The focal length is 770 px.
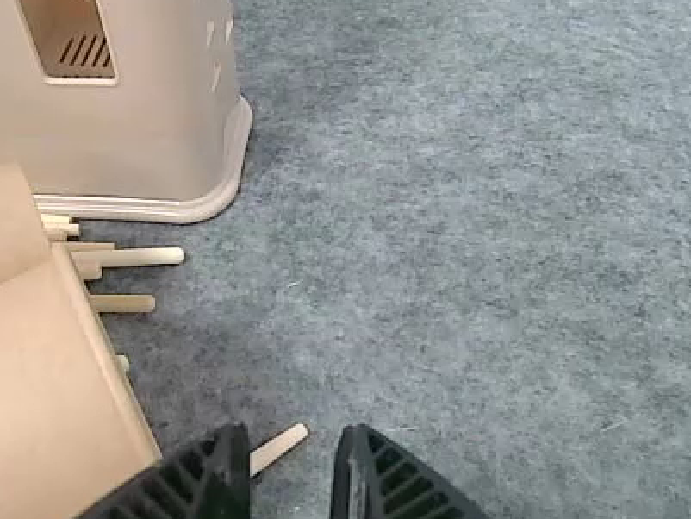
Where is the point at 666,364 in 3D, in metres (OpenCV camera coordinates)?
(0.094, 0.031, 0.232)

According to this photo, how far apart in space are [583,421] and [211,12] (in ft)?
0.53

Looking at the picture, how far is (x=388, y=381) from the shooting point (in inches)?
8.95

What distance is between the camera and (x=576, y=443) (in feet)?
0.70

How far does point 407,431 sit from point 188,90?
0.12 m

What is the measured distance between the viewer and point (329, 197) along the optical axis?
278mm

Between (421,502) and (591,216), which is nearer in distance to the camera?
(421,502)

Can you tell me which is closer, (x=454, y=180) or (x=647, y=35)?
(x=454, y=180)

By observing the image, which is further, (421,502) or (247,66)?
(247,66)

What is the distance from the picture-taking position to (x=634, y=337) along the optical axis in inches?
9.39

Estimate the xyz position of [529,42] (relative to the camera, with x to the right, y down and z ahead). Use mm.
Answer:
(78, -92, 340)

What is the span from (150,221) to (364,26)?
0.465 feet

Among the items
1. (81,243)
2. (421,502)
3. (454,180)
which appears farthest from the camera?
(454,180)

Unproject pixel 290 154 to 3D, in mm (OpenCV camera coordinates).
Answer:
(-21, -40, 294)

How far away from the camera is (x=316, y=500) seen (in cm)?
20.3

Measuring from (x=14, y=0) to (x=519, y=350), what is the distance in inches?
6.78

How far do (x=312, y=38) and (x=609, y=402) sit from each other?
0.668 feet

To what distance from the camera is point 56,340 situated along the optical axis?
14.7 cm

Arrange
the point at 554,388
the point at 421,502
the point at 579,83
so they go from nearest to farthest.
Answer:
1. the point at 421,502
2. the point at 554,388
3. the point at 579,83

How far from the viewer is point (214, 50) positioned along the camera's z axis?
0.806 feet

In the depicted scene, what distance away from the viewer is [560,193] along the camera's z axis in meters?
0.28

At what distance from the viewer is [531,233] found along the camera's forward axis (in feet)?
0.87

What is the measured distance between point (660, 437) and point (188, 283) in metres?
0.15
